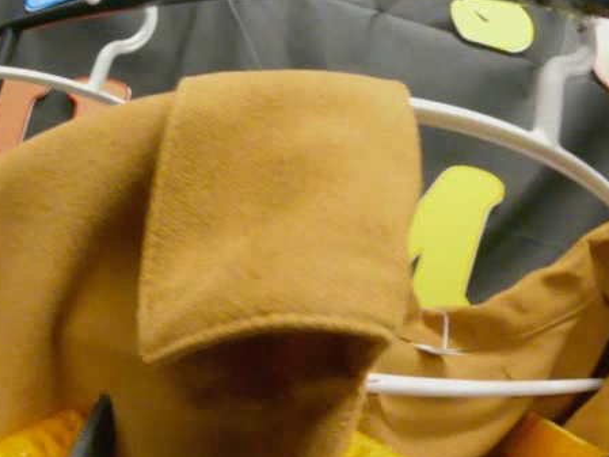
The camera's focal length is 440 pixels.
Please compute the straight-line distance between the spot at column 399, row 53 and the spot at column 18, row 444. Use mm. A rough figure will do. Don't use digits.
Seven hundred seventy-four millimetres.
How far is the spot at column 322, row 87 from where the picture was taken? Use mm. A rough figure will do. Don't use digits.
Ninety-four millimetres.
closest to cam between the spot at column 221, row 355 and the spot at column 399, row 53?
The spot at column 221, row 355.
